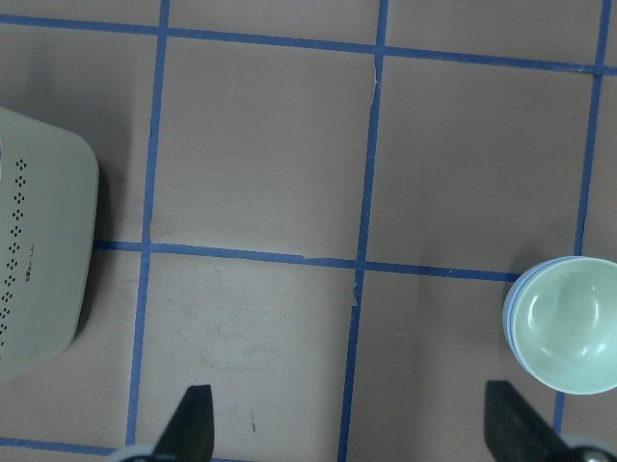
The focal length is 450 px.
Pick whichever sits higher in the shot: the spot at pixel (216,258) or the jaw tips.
The spot at pixel (216,258).
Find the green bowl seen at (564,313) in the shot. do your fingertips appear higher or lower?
Lower.
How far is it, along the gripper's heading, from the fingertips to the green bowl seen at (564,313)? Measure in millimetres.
324 mm.
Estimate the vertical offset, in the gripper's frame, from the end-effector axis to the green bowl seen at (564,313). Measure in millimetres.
Down: 66 mm.
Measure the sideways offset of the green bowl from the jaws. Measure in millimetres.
Right: 266 mm.
